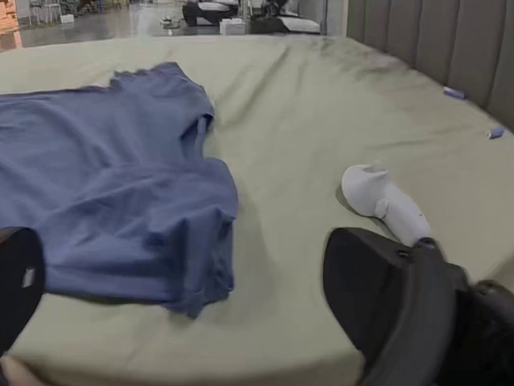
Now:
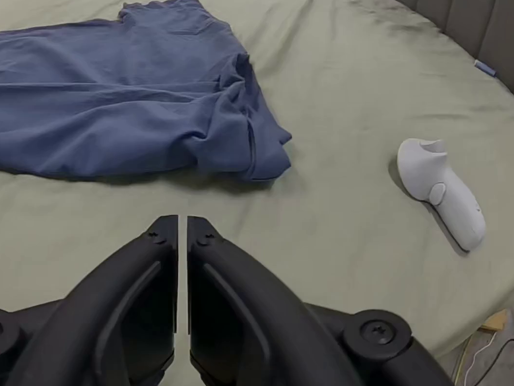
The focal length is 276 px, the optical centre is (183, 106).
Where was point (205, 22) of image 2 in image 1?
[182, 85]
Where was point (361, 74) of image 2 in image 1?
[320, 118]
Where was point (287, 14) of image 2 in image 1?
[257, 73]
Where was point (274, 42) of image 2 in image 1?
[242, 97]
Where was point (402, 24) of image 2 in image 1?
[370, 67]
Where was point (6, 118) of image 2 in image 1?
[13, 165]
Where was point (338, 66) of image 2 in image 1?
[298, 114]
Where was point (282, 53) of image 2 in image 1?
[247, 107]
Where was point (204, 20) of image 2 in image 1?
[182, 84]
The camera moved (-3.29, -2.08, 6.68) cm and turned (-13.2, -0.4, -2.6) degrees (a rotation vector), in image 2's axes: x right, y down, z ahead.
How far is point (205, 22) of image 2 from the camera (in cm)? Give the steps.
Same point in image 1: (182, 85)
Lens distortion: small
With the camera's turn undone = (182, 85) rotated by (13.2, 0.4, 2.6) degrees = (186, 19)
Shift in x = 186 − 205 = -19 px
Pixels from centre = 186 − 183 = 3 px
Depth = (focal length × move right − pixels from centre × move ahead) / shift = (276 × (-3.29) − 3 × 6.68) / (-19) = (-908.04 − 20.04) / (-19) = -928.08 / (-19) = 48.8 cm
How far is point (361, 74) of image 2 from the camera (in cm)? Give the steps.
Same point in image 1: (320, 118)
Lens distortion: too large to triangulate
Depth by eye ≈ 36.8 cm
